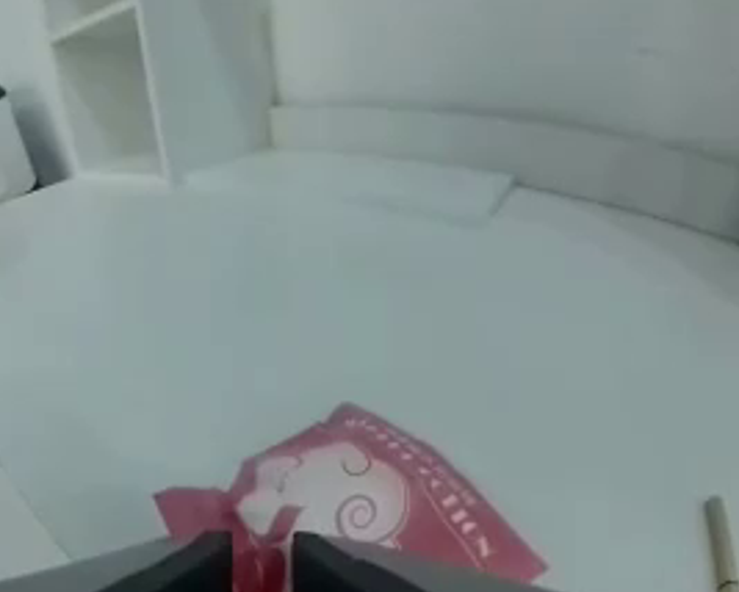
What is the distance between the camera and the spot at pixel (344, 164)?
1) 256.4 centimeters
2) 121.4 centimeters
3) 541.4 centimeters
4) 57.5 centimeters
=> 4) 57.5 centimeters
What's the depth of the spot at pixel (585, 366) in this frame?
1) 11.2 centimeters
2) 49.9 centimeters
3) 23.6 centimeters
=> 3) 23.6 centimeters
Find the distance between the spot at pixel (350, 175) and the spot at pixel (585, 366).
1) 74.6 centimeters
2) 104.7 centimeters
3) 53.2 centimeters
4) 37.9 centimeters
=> 4) 37.9 centimeters
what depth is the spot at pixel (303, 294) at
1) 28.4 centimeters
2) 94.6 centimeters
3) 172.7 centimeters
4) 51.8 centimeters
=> 1) 28.4 centimeters
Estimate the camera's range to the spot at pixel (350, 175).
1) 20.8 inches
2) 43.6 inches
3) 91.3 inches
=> 1) 20.8 inches
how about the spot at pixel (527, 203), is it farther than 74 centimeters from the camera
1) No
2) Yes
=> 1) No
